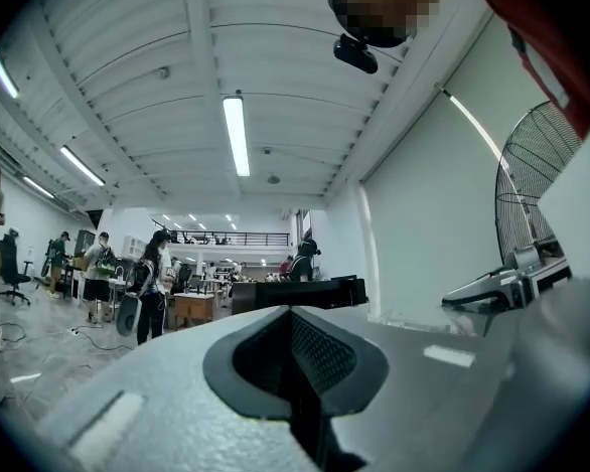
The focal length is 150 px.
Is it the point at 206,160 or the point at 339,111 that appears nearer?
the point at 339,111

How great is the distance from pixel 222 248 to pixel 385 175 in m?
4.349

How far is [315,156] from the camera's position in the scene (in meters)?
2.256

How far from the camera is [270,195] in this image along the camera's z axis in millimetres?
3269

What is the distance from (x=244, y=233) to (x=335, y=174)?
315.5 cm

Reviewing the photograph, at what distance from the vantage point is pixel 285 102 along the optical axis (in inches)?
54.57

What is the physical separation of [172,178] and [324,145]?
294.5 cm

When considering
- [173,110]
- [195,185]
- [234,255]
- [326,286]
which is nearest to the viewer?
[326,286]

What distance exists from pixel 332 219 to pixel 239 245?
9.326 ft

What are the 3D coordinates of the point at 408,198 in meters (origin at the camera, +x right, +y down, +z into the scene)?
(1.305, -0.420, 1.510)

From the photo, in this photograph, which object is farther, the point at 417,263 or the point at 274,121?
the point at 274,121

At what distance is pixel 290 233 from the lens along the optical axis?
4731 millimetres

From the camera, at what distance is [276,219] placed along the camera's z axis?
15.826 ft

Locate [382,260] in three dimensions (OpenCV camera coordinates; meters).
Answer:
(1.186, 0.331, 1.920)

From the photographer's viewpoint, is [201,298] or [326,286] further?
[201,298]

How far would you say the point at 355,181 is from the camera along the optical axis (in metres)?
2.427

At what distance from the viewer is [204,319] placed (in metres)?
2.138

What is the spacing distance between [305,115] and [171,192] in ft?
10.946

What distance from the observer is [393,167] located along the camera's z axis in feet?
5.578

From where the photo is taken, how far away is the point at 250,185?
2926 millimetres

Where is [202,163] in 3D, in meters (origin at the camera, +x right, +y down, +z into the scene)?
(-1.565, -1.245, 2.188)

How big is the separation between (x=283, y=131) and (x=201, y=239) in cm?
394.3

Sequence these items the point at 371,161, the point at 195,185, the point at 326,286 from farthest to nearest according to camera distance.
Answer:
the point at 195,185
the point at 371,161
the point at 326,286
